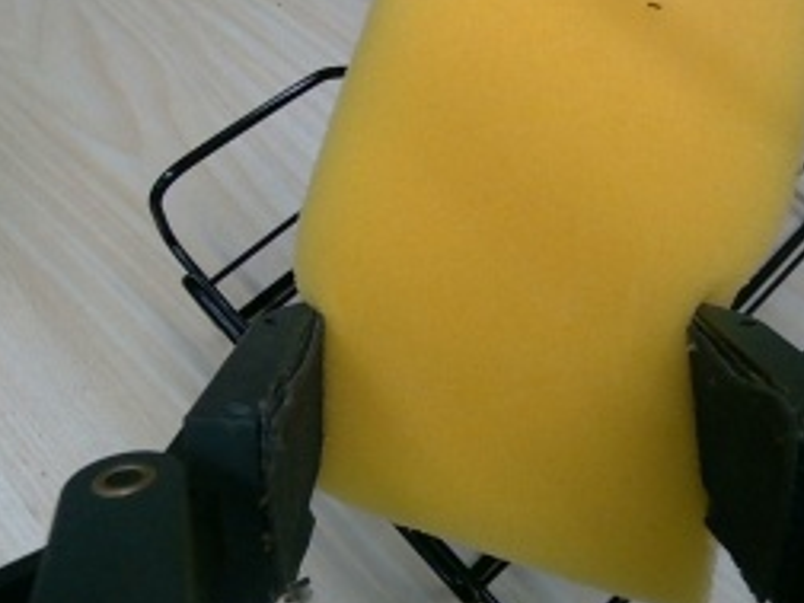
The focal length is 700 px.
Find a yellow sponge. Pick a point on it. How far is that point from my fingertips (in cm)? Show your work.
Where the fingertips would meet: at (494, 349), depth ≈ 11.2 cm
Yellow sponge: at (550, 193), depth ≈ 9.6 cm
Ahead = object depth - fingertip depth = 9.6 - 11.2 = -1.6 cm
Right of the fingertips ≈ 0.7 cm
Down from the fingertips ≈ -2.3 cm
Distance = √(ahead² + right² + down²) = √((-1.6)² + 0.7² + (-2.3)²) = 2.9 cm
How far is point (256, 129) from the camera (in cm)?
24.6
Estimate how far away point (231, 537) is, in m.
0.072
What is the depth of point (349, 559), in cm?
19.7
